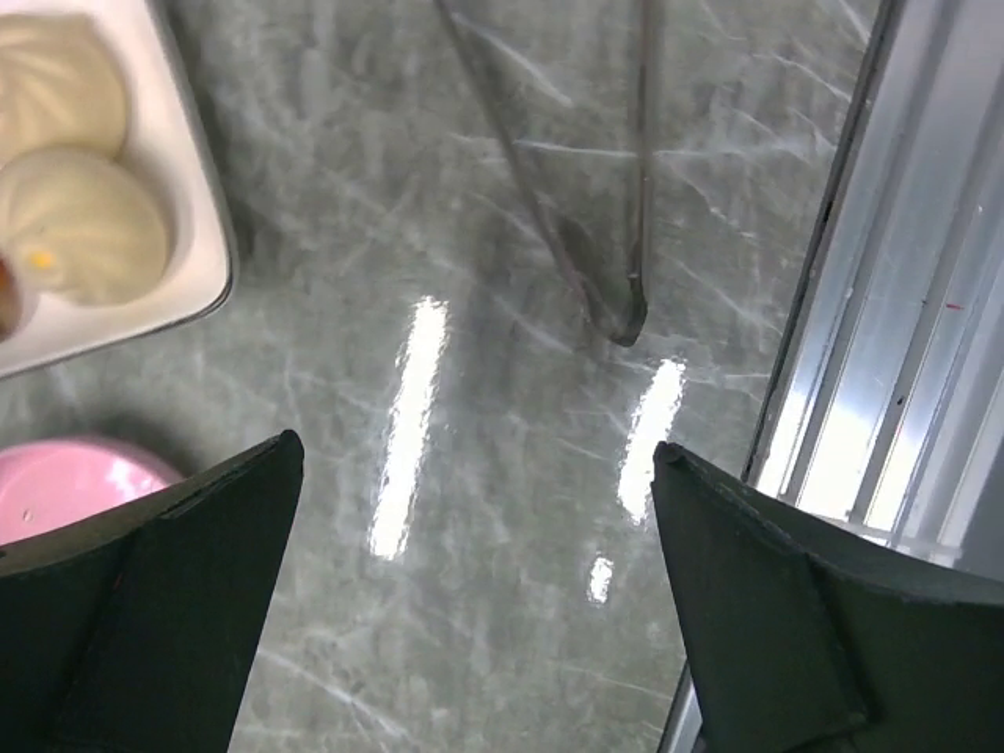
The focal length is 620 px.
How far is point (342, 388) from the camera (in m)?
0.267
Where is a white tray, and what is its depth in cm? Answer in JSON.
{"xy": [165, 152], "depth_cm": 24.2}
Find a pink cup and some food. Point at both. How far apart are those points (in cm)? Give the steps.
Pink cup: at (57, 482), depth ≈ 27.0 cm
Food: at (85, 234), depth ≈ 21.0 cm
Offset across the image ≈ 10.9 cm
Depth offset = 27.0 - 21.0 = 6.0 cm
Total distance = √(offset across the image² + depth offset²) = √(10.9² + 6.0²) = 12.4 cm
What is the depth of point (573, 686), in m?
0.284
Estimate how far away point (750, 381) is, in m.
0.252
